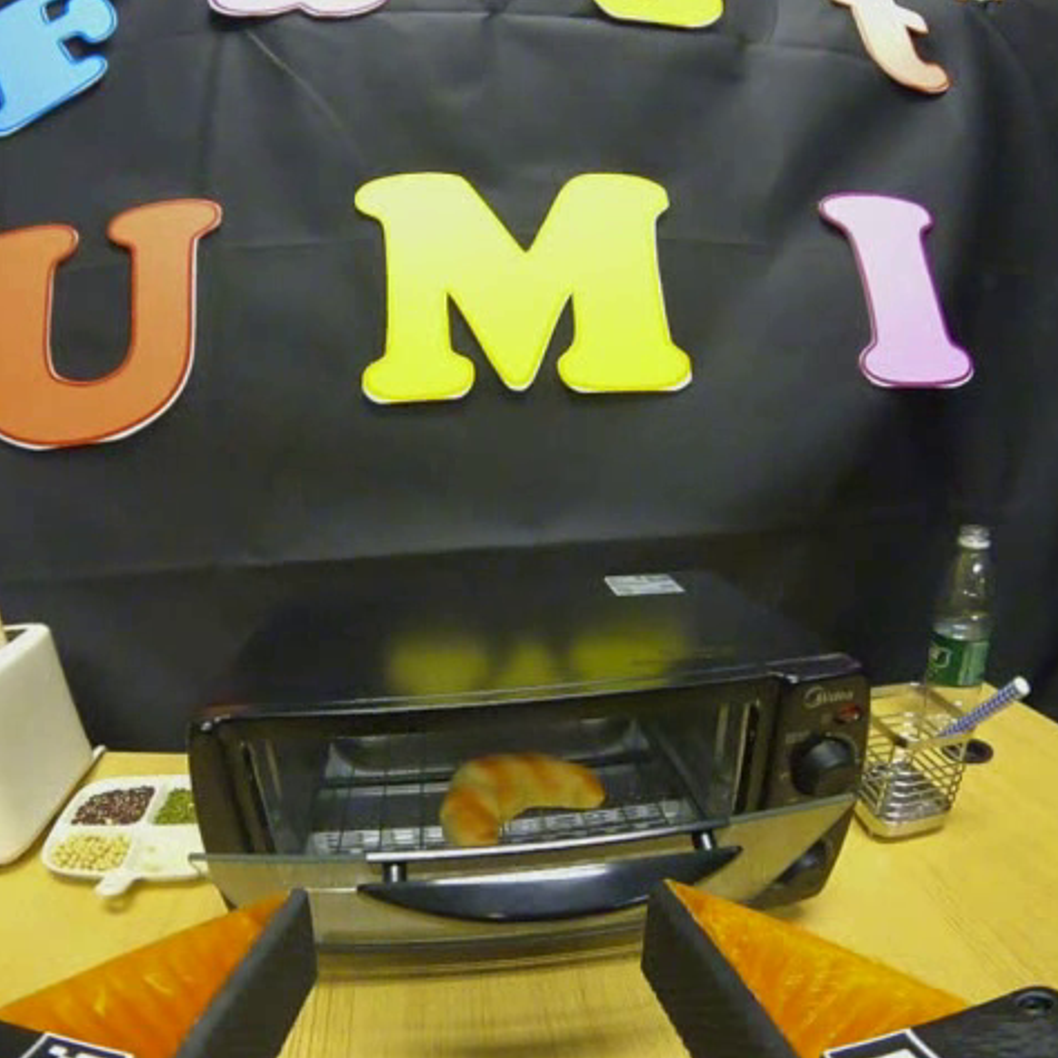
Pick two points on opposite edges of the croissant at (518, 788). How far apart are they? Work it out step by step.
Real size: about 8.0 cm
Opposite edges: (443, 816), (580, 766)
Apparent size = sqrt((580 - 443)^2 + (816 - 766)^2) = 146 px
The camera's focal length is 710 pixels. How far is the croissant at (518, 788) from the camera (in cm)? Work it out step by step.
Distance from the camera = focal length * real size / apparent size = 710 * 8.0 / 146 = 38.9 cm
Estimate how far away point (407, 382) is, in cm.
63.7
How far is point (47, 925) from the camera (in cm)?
34.1
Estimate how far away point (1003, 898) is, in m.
0.32
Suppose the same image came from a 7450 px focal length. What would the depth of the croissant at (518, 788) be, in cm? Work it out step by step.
Distance from the camera = focal length * real size / apparent size = 7450 * 8.0 / 146 = 408.2 cm
